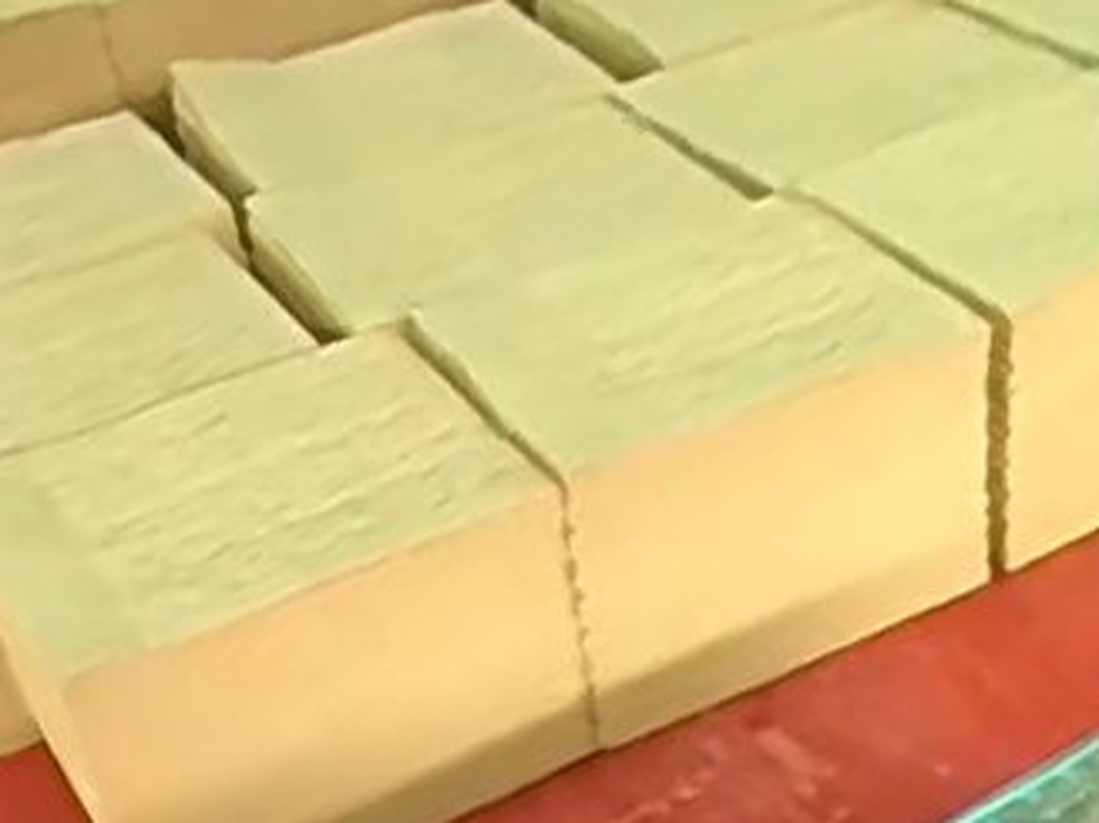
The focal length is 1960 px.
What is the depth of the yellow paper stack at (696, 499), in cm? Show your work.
Endpoints: (566, 522), (990, 330)
Real span ≈ 16.7 cm
Span in the image = √((990 - 566)² + (522 - 330)²) = 465 px
Distance = focal length × real span / span in the image = 1960 × 16.7 / 465 = 70.4 cm
